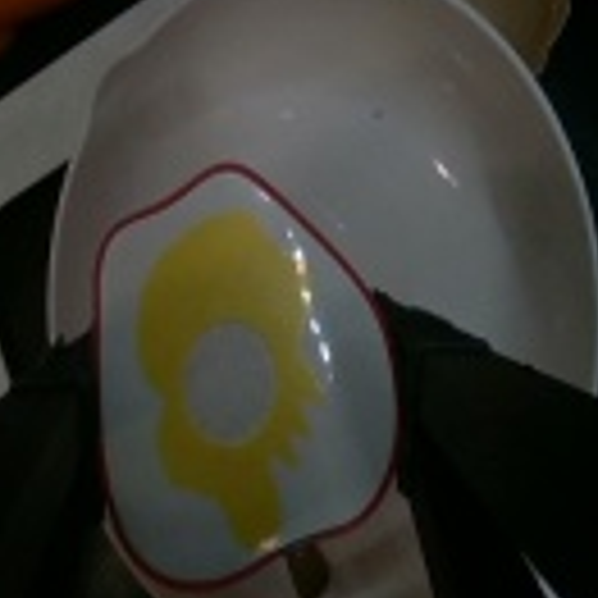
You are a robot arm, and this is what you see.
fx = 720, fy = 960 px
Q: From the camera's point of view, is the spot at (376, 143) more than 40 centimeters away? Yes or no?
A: no
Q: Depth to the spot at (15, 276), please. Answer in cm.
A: 21 centimeters
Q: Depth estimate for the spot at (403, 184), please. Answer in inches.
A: 7 inches
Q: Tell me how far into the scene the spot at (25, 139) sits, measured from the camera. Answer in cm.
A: 20 centimeters
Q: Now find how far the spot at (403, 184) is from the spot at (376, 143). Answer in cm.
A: 1 centimeter
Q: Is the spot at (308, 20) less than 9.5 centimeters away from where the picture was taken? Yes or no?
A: no
